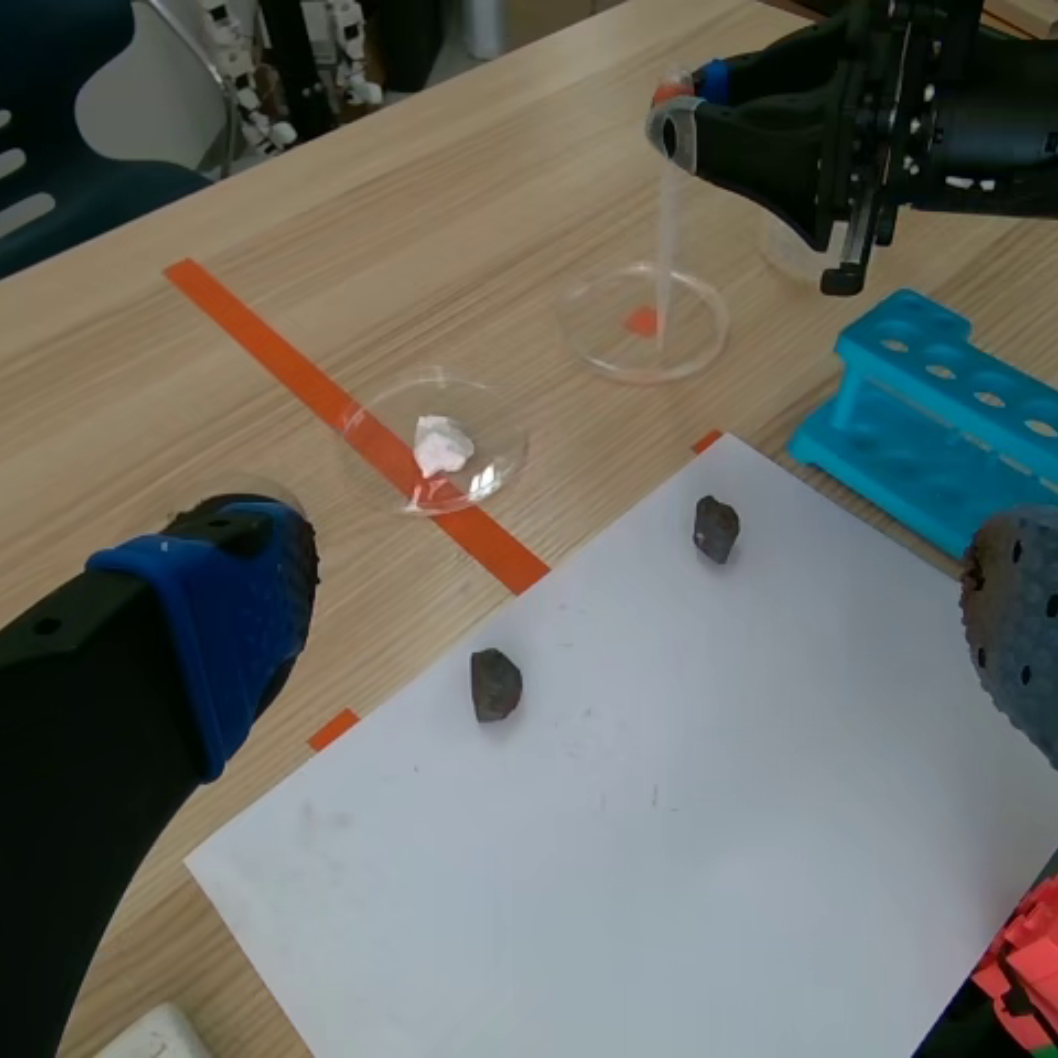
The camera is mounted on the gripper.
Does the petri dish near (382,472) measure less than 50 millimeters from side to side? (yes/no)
no
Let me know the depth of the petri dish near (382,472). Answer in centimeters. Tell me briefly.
Relative to the camera, the petri dish near (382,472) sits at a depth of 41.4 centimeters.
